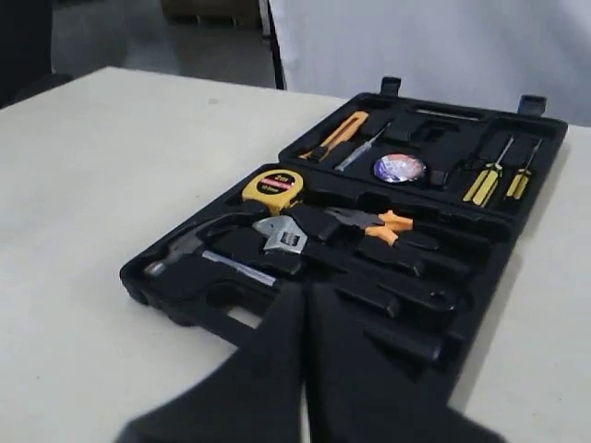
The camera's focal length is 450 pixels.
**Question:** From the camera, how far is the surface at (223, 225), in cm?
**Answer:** About 44.0 cm

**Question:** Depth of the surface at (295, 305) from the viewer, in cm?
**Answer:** About 10.0 cm

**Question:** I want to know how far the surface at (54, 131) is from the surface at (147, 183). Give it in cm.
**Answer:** About 27.5 cm

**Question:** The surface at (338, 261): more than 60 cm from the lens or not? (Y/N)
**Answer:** N

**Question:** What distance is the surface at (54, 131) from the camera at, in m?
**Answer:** About 0.730 m

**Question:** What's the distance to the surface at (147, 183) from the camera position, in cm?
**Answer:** About 56.2 cm

